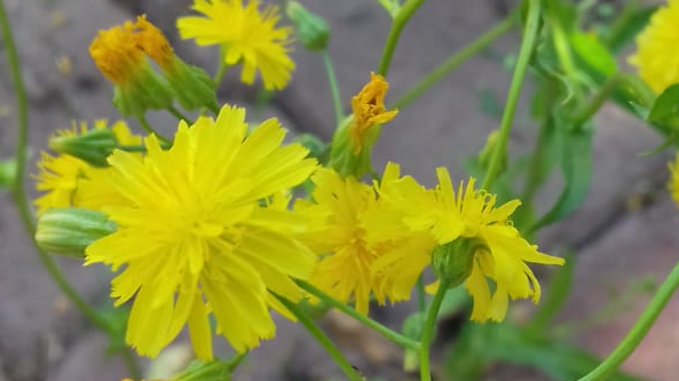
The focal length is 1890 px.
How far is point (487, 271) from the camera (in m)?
0.23
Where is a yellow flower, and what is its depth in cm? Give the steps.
Location: (205, 233)
Opposite edges: (152, 357), (243, 110)
Size in the image = √((243 - 152)² + (357 - 110)²) = 263 px
Actual size ≈ 3.0 cm
Depth = focal length × actual size / size in the image = 1890 × 3.0 / 263 = 21.6 cm
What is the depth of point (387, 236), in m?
0.22
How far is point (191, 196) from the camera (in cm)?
21.5
